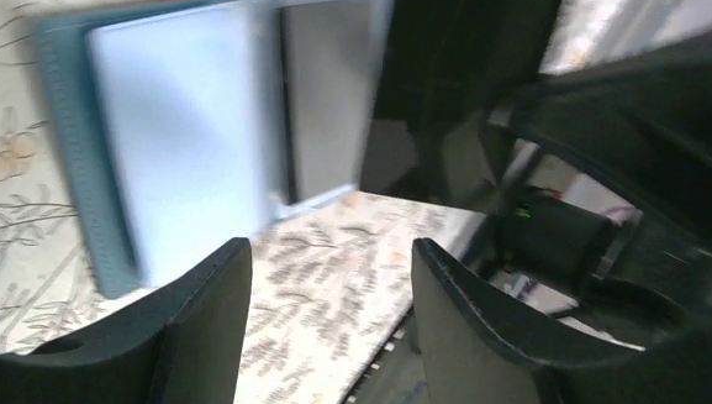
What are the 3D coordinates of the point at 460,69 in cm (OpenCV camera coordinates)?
(3.3, -4.2, 16.6)

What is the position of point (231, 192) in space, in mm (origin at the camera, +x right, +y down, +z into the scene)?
(-51, -4, 216)

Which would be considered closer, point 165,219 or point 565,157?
point 565,157

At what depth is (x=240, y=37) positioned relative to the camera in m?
0.192

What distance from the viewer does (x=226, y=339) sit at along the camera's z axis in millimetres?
111

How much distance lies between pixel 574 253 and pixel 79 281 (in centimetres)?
29.9

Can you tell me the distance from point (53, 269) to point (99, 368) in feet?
0.496

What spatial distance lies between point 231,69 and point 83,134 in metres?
0.057

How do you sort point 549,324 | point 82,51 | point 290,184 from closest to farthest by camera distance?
point 549,324 < point 82,51 < point 290,184

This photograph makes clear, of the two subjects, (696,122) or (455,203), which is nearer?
(696,122)

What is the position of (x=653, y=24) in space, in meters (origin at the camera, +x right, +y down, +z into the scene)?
(0.279, -0.167, 0.494)

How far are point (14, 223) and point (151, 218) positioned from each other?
0.139 feet

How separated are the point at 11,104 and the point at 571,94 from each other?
0.563 ft

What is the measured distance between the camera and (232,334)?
0.117 m

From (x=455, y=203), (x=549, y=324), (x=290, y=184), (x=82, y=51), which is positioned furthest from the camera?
(x=290, y=184)

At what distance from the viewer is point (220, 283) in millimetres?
106

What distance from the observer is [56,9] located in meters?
0.155

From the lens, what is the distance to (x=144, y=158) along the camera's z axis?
178 millimetres

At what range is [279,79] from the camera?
0.211 metres

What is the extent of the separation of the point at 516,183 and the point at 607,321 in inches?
4.40

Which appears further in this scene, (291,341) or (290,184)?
(291,341)

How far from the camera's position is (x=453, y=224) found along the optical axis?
1.188 ft

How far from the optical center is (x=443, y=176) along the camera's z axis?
0.613ft
